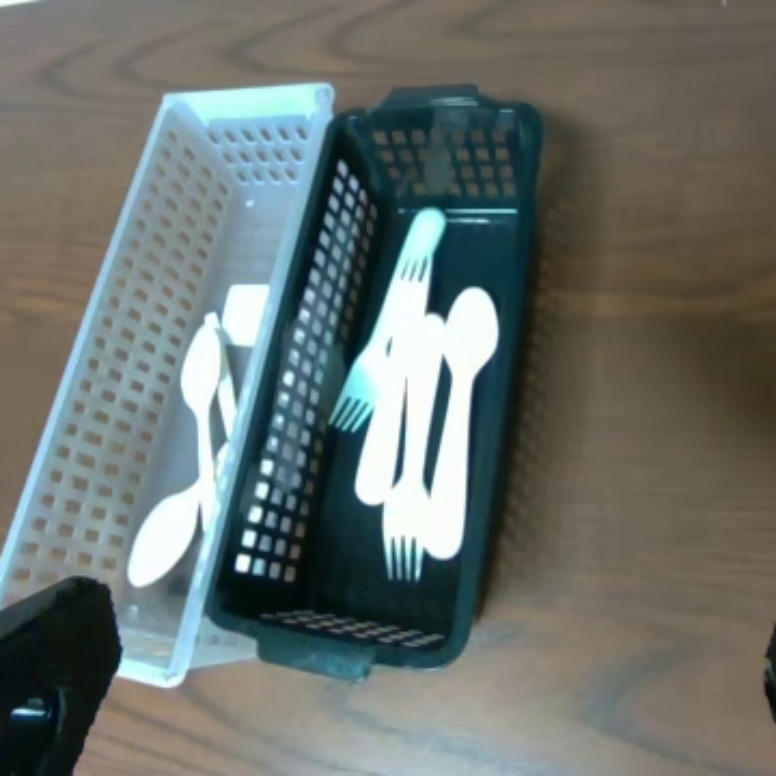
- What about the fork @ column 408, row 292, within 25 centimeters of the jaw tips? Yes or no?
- no
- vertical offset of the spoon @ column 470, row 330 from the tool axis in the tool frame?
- It's 0.072 meters down in the gripper's frame.
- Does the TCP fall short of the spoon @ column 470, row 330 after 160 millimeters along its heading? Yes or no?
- yes
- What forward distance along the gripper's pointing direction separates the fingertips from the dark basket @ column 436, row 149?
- About 0.365 meters, forward only.
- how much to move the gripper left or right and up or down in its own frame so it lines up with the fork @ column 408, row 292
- Go 0.020 meters left and 0.056 meters down.
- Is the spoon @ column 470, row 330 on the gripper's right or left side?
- Confirmed: right.
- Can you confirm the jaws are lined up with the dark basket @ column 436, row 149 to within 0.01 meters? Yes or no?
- no
